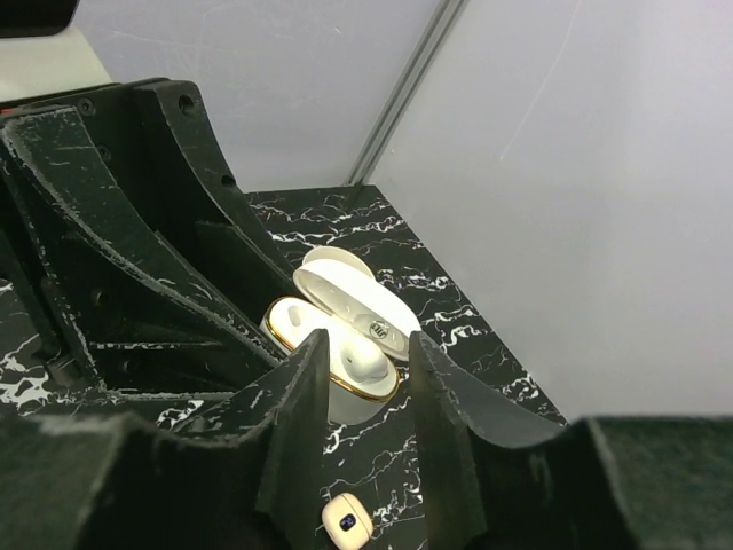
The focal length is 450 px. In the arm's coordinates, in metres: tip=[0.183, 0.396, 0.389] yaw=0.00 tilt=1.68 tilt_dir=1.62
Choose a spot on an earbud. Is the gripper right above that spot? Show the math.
Earbud: pixel (364, 361)
Spot straight below the gripper: (358, 348)
Offset right in the picture ≈ 0.003 m
Offset up in the picture ≈ -0.004 m
Picture right, in the arm's axes = (cos(yaw), sin(yaw)) = (cos(0.00), sin(0.00)) = (1.000, 0.000)
Picture up, in the arm's axes = (-sin(yaw), cos(yaw)) = (0.000, 1.000)
Move = offset right · picture right + offset up · picture up = 0.003 · (1.000, 0.000) + (-0.004) · (0.000, 1.000) = (0.003, -0.004) m
Target = tip + move = (0.183, 0.396) + (0.003, -0.004) = (0.186, 0.392) m
Length of the move = √(0.003² + (-0.004)²) = 0.005 m
Lined up (within 0.02 m)? 0.005 < 0.02, so yes
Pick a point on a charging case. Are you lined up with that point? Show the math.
Charging case: pixel (349, 304)
Spot straight below the gripper: (358, 348)
Offset right in the picture ≈ -0.006 m
Offset up in the picture ≈ 0.014 m
Picture right, in the arm's axes = (cos(yaw), sin(yaw)) = (cos(0.00), sin(0.00)) = (1.000, 0.000)
Picture up, in the arm's axes = (-sin(yaw), cos(yaw)) = (0.000, 1.000)
Move = offset right · picture right + offset up · picture up = -0.006 · (1.000, 0.000) + 0.014 · (0.000, 1.000) = (-0.006, 0.014) m
Target = tip + move = (0.183, 0.396) + (-0.006, 0.014) = (0.177, 0.410) m
Length of the move = √((-0.006)² + 0.014²) = 0.015 m
Lined up (within 0.02 m)? 0.015 < 0.02, so yes
